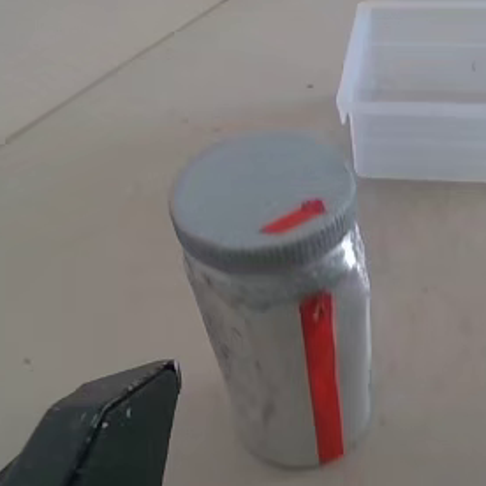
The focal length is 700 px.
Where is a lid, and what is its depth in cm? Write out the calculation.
Location: (263, 201)
Endpoints: (171, 202), (354, 202)
Size in pixels = 354 - 171 = 183 px
Actual size ≈ 4.6 cm
Depth = focal length * actual size / size in pixels = 700 * 4.6 / 183 = 17.6 cm
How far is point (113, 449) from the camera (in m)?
0.08
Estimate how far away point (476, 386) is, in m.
0.26
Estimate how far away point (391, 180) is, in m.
0.34
